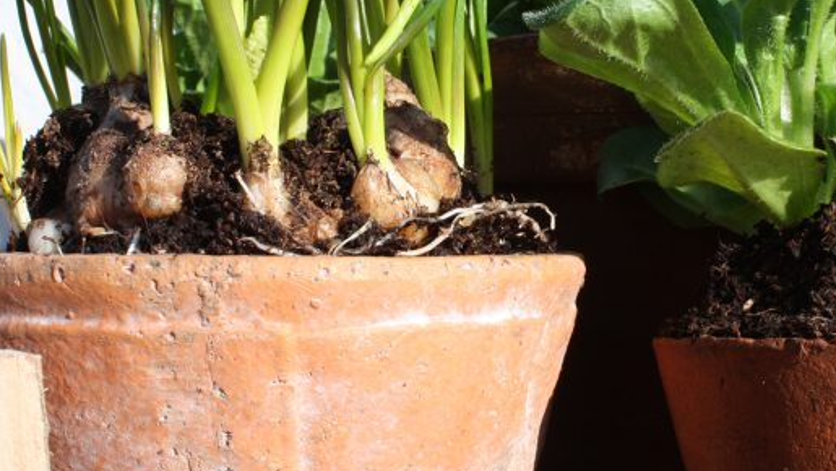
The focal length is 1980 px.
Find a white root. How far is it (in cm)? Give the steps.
Pixel: (448, 226)
Endpoints: (328, 252), (551, 210)
Span in the image = sqrt((551 - 328)^2 + (252 - 210)^2) = 227 px
Physical span ≈ 6.2 cm
Distance from the camera = focal length * physical span / span in the image = 1980 * 6.2 / 227 = 54.1 cm
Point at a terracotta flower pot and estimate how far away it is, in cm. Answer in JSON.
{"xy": [276, 380], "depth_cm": 48.9}
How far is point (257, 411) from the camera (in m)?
0.49
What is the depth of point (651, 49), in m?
0.55
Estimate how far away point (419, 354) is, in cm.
50.1
